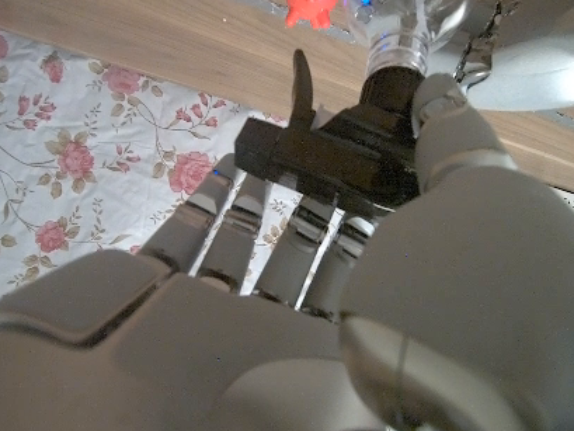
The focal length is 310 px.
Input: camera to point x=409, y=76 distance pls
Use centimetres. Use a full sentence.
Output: The camera is separated from point x=409, y=76 by 12.9 centimetres.
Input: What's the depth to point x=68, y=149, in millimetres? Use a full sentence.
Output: The camera is separated from point x=68, y=149 by 552 millimetres.
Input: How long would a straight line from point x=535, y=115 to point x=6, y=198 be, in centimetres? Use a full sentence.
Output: Point x=535, y=115 and point x=6, y=198 are 84.8 centimetres apart.
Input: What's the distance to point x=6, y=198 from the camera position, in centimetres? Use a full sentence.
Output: Point x=6, y=198 appears at a camera distance of 52.7 centimetres.
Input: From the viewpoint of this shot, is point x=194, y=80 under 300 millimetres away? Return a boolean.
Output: false
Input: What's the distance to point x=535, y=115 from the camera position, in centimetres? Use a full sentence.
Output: In camera coordinates, point x=535, y=115 has a depth of 46.3 centimetres.
